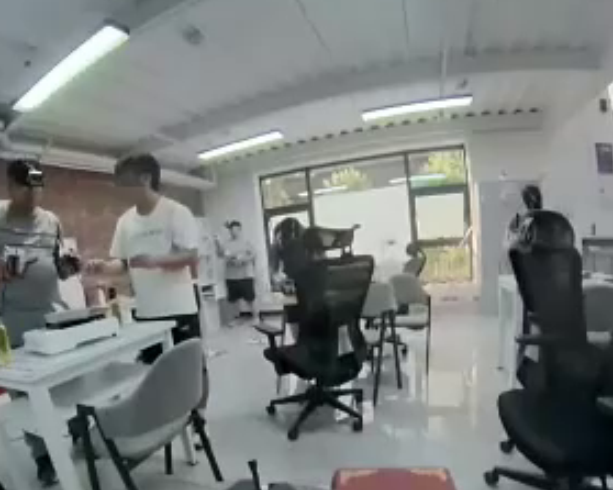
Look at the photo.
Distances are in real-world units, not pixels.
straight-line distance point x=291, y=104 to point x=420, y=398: 318 centimeters
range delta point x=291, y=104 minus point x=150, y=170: 205 centimeters
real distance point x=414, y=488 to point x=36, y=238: 181 centimeters
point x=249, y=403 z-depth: 217 centimeters
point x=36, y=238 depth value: 134 centimeters
